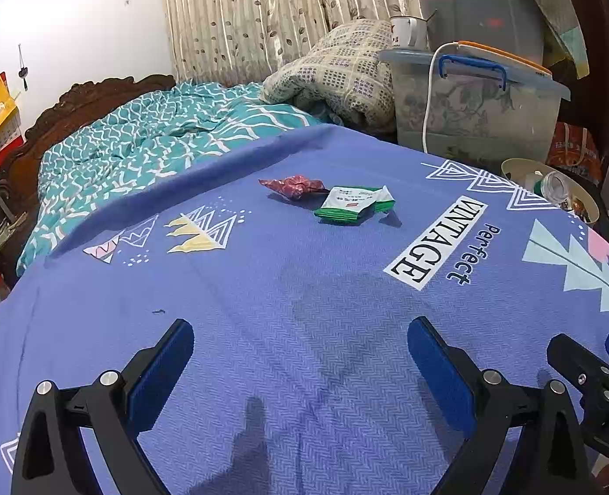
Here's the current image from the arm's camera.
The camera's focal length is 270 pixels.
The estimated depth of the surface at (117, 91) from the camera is fifty-seven inches.
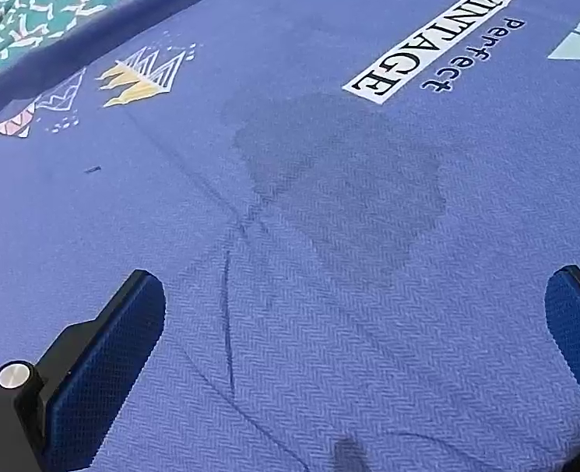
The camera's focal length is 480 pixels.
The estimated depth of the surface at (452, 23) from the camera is twelve inches.
